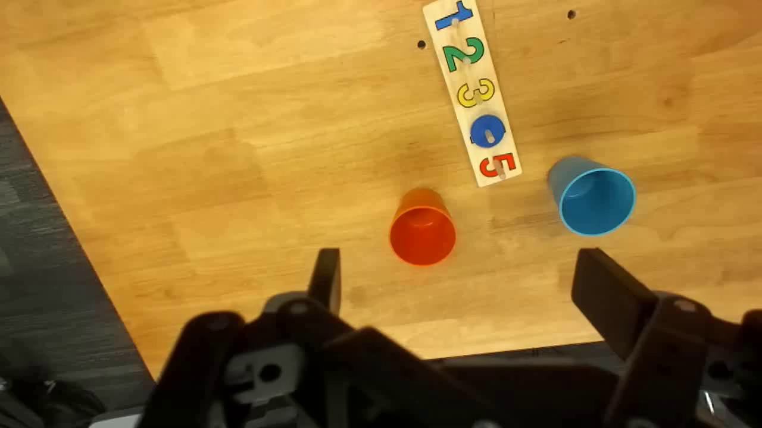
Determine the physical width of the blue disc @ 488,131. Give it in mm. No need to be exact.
41 mm

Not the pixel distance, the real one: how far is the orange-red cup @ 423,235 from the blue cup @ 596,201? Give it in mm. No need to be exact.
208 mm

